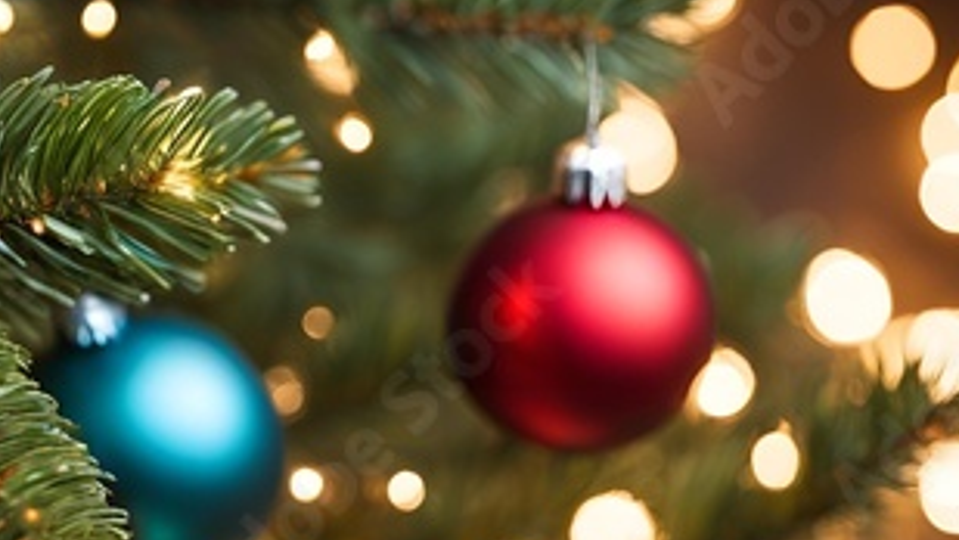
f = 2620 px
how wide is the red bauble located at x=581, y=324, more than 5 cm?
Yes.

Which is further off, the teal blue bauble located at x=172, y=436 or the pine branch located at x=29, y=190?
teal blue bauble

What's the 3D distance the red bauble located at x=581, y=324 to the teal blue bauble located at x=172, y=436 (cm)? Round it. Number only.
11

